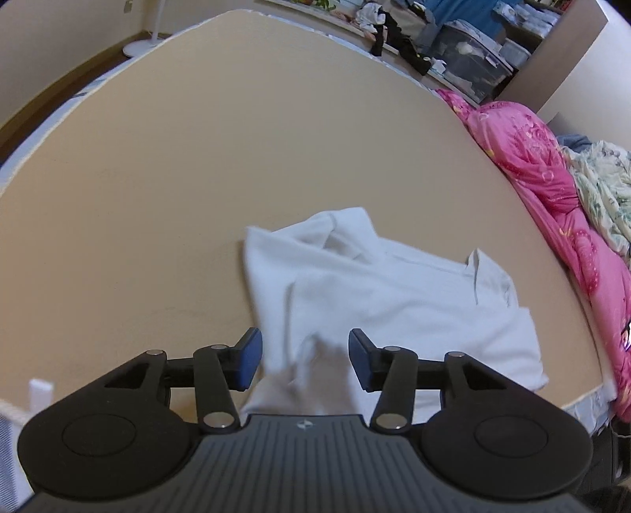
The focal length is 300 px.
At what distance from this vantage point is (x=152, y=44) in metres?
1.294

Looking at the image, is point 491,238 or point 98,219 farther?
point 491,238

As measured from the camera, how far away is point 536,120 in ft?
3.385

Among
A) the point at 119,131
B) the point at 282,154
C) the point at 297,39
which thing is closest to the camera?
the point at 119,131

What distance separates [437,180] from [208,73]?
0.550 m

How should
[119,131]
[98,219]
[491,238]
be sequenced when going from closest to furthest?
[98,219]
[119,131]
[491,238]

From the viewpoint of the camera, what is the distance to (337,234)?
0.325m

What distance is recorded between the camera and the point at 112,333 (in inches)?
7.50

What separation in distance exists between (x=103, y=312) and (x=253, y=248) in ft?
0.492

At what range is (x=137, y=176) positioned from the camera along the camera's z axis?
277 mm

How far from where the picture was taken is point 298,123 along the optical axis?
1.580ft

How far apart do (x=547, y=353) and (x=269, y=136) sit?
2.284 ft

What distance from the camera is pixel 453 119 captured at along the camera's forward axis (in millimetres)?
1158

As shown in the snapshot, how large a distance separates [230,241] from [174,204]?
0.246 ft

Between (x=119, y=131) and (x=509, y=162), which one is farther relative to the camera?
(x=509, y=162)

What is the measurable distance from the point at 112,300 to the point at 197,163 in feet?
0.651

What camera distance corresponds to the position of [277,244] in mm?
271

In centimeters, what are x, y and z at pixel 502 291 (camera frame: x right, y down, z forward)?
(35.2, 4.7, 45.4)

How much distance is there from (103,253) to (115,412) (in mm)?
220

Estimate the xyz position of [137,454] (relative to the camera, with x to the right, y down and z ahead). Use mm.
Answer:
(-36, 39, 44)

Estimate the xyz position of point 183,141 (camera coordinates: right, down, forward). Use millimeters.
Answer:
(-167, -163, 337)

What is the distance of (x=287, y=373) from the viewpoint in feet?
0.704
